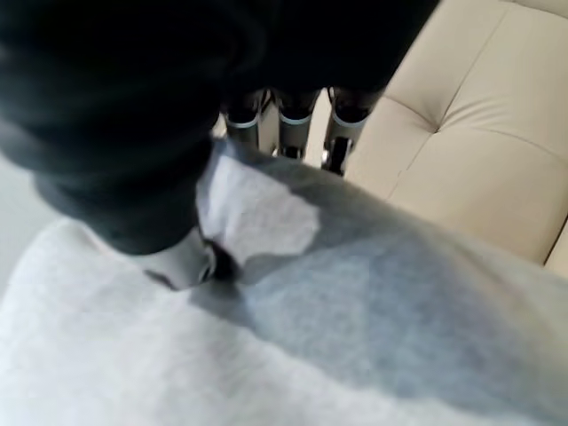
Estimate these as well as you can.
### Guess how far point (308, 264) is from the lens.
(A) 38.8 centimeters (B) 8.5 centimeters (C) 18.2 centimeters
(B) 8.5 centimeters

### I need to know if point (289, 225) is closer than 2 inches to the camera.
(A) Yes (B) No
(B) No

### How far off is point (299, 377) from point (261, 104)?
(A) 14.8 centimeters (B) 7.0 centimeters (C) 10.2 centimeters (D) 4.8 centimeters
(C) 10.2 centimeters

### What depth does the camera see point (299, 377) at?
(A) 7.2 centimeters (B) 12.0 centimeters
(A) 7.2 centimeters

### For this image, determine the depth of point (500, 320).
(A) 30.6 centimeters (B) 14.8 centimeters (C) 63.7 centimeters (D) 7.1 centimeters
(D) 7.1 centimeters

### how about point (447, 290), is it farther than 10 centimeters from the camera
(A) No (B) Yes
(A) No

